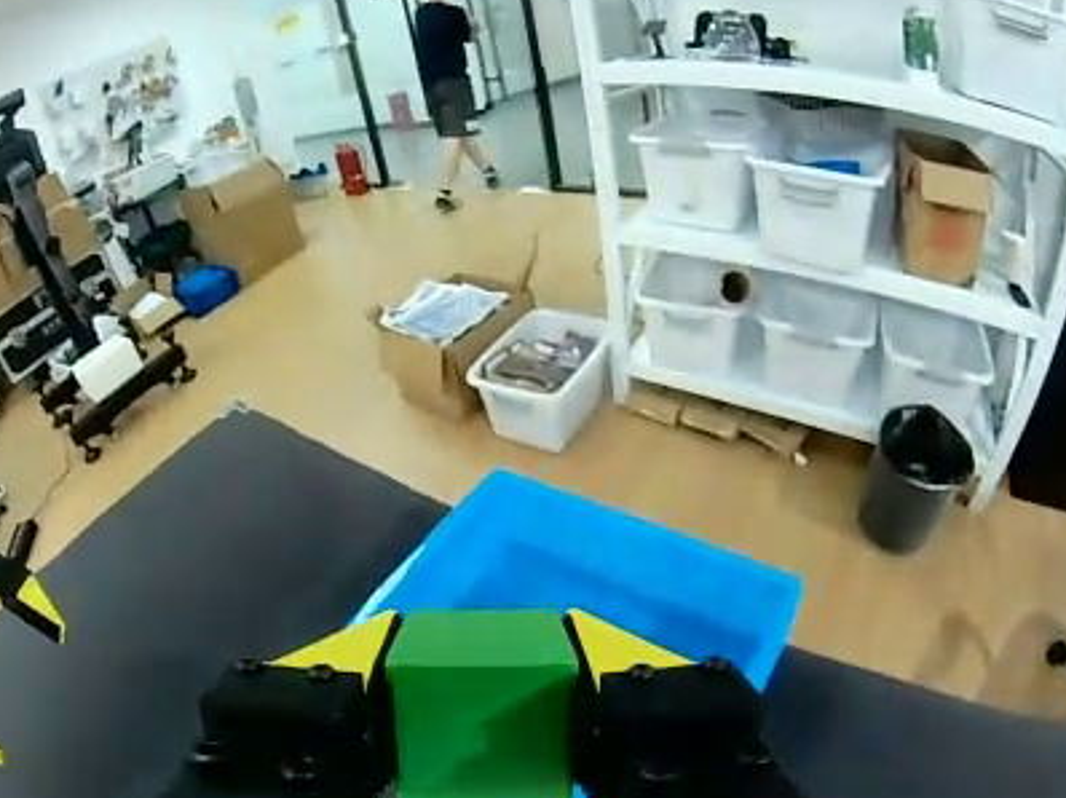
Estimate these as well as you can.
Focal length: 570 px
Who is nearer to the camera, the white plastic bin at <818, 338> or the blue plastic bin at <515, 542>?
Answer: the blue plastic bin
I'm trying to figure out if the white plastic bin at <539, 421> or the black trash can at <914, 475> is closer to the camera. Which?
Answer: the black trash can
